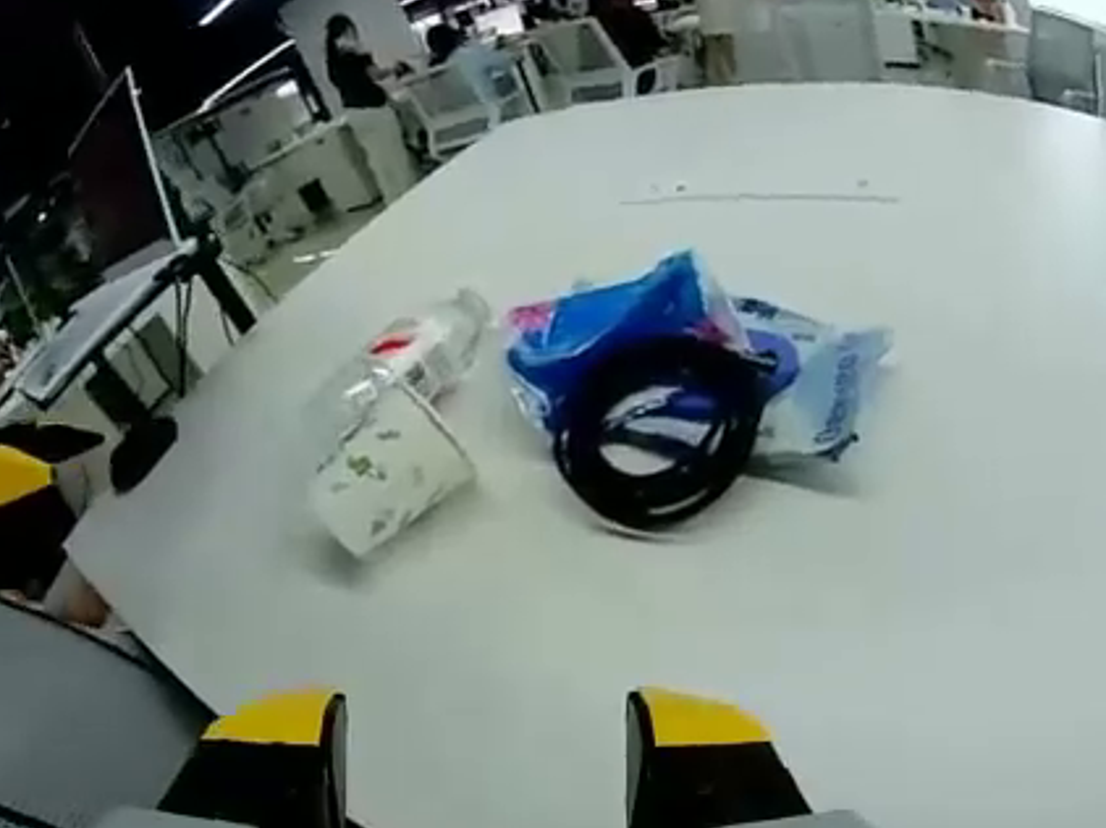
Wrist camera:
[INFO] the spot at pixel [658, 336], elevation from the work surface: 3.1 cm
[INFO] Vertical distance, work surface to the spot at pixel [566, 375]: 2.9 cm
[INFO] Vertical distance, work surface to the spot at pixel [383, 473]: 4.7 cm
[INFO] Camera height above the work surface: 21.4 cm
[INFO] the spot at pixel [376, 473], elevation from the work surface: 4.8 cm
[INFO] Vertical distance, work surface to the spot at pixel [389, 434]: 5.8 cm
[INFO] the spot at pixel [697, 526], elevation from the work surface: 0.0 cm
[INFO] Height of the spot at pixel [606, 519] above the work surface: 0.0 cm
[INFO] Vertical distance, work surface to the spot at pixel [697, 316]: 3.2 cm
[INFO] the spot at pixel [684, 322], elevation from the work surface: 3.1 cm
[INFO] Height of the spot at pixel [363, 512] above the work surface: 3.5 cm
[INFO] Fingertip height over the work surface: 9.2 cm
